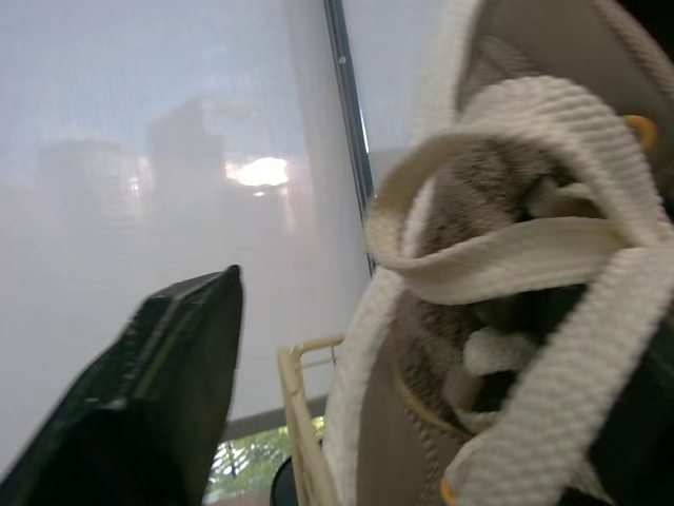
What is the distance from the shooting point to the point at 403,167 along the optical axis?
0.268 ft

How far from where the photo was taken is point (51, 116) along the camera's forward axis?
649mm

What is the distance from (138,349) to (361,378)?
5.6 cm

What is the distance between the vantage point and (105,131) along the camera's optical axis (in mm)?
664

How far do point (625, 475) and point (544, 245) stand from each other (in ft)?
0.119

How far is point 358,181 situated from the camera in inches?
29.54

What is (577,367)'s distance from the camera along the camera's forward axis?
6.1 centimetres

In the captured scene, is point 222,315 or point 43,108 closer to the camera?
point 222,315

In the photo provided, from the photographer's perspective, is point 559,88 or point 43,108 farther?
point 43,108

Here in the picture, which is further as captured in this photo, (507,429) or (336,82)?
(336,82)

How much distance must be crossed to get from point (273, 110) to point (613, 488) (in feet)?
2.423

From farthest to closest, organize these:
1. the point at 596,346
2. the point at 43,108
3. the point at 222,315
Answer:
1. the point at 43,108
2. the point at 222,315
3. the point at 596,346

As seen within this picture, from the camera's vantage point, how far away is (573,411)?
0.198 feet

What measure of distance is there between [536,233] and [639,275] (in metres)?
0.016

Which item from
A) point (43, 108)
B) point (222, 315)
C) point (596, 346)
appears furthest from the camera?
point (43, 108)

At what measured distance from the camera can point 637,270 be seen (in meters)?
0.062

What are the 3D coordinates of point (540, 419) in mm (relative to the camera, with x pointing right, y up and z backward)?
(30, -25, -62)

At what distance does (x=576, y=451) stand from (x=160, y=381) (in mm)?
61

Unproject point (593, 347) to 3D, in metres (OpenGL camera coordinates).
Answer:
(0.037, -0.014, -0.060)

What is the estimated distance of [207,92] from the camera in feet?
2.293

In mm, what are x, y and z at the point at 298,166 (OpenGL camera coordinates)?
(-74, 154, -735)

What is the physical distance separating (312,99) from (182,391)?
736mm

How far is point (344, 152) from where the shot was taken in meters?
0.750
